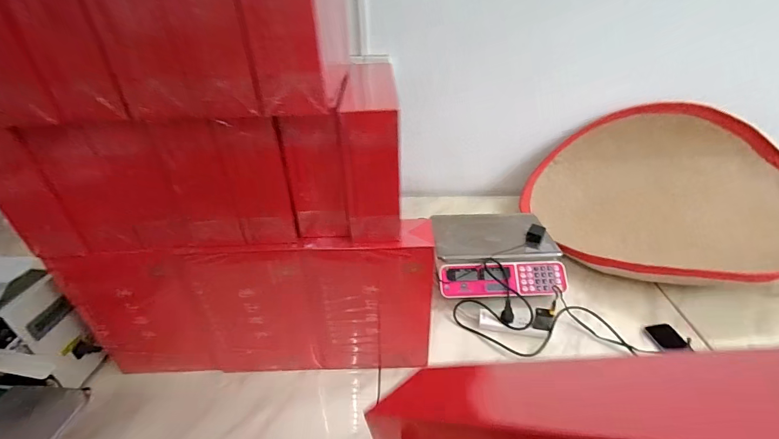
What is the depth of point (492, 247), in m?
1.004
